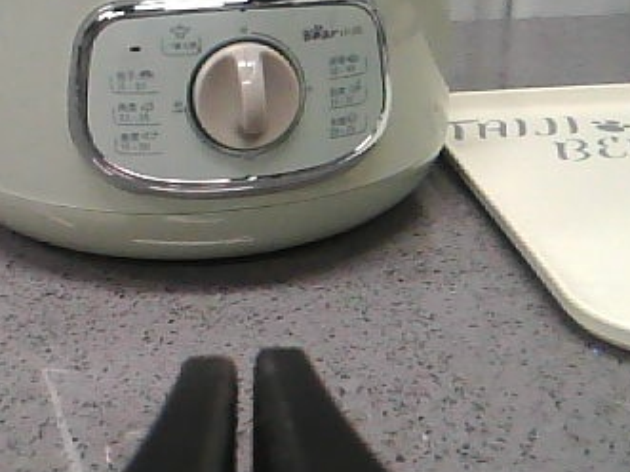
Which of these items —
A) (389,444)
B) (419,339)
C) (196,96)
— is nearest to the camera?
(389,444)

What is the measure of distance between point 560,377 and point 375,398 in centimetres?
6.4

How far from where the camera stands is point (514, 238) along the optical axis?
39.7 cm

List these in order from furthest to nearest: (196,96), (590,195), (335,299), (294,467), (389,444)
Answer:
(590,195) > (335,299) > (196,96) > (389,444) > (294,467)

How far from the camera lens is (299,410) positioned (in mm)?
99

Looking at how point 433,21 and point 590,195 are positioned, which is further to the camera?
point 590,195

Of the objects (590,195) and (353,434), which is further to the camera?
(590,195)

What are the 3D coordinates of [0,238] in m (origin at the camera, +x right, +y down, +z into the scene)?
(-0.141, 0.002, 0.414)

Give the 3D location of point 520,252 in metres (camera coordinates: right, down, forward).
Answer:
(0.083, 0.006, 0.394)

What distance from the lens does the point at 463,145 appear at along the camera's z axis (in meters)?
0.516

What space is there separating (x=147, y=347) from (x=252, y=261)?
74 mm

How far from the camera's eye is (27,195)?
0.360m

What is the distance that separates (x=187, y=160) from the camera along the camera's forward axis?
33.6cm

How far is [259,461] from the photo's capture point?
0.104 m

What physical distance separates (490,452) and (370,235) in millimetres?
146

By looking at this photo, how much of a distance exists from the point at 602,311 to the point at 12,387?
0.678ft

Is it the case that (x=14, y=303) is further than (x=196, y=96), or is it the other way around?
(x=14, y=303)

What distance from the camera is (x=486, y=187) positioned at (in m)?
0.442

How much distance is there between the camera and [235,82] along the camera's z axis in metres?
0.324

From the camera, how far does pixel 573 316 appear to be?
0.351 meters

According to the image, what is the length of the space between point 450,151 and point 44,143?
0.220 meters

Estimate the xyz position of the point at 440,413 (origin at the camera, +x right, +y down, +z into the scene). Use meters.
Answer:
(0.040, 0.057, 0.310)

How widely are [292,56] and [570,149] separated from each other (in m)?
0.230
